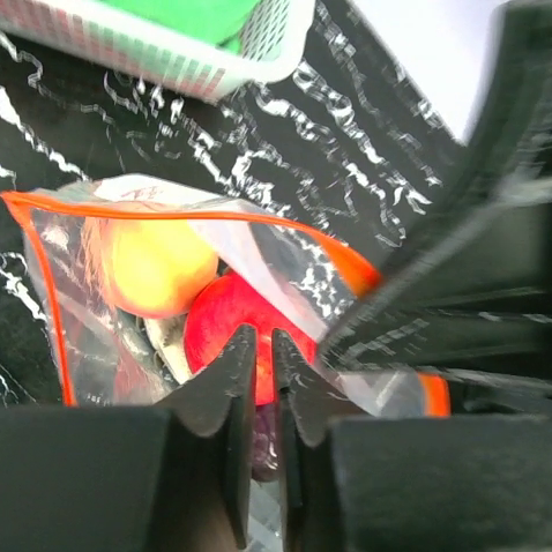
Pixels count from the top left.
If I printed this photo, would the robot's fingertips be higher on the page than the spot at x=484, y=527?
Yep
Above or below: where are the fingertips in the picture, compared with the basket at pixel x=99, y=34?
Below
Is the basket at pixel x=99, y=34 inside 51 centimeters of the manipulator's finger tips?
Yep
